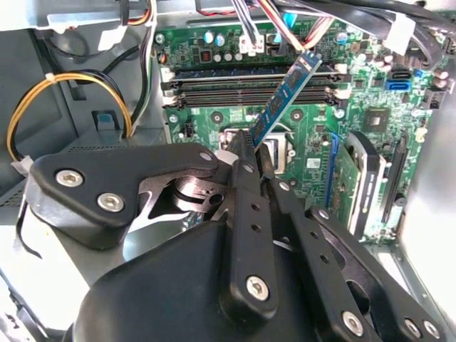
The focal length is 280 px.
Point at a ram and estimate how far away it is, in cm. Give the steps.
Pixel: (285, 96)
Edges: (253, 140), (313, 54)
Size in pixels = √((313 − 253)² + (140 − 54)²) = 105 px
True size ≈ 5.7 cm
Distance = focal length × true size ÷ size in pixels = 280 × 5.7 ÷ 105 = 15.2 cm
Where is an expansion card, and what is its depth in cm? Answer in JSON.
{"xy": [363, 185], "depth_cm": 21.4}
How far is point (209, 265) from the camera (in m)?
0.07
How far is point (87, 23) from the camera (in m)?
0.14
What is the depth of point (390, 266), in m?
0.31
